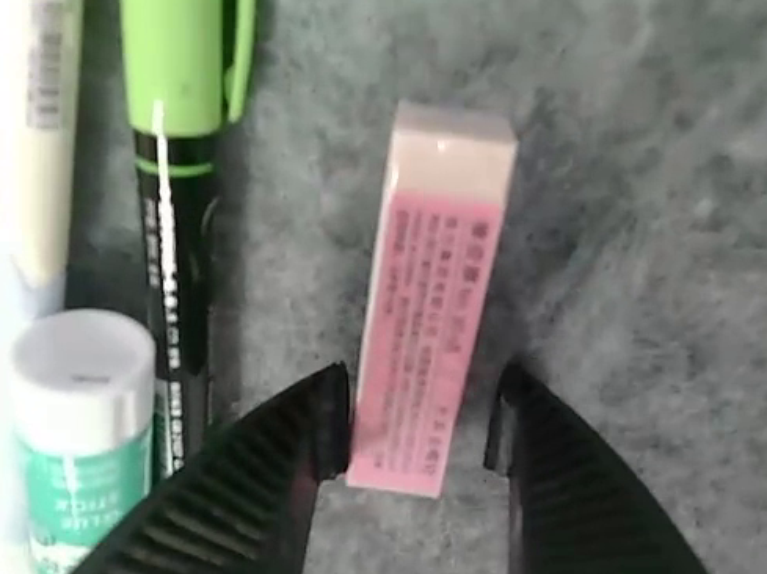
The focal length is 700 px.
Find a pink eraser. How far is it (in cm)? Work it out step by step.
Pixel: (433, 297)
Opposite edges: (368, 292), (481, 310)
Span in pixels = sqrt((481 - 368)**2 + (310 - 292)**2) = 114 px
Actual span ~ 1.6 cm
Distance from the camera = focal length * actual span / span in pixels = 700 * 1.6 / 114 = 9.8 cm
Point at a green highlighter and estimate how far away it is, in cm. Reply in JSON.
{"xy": [181, 13], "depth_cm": 8.7}
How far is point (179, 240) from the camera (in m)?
0.101
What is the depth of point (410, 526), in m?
0.138
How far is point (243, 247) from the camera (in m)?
0.111
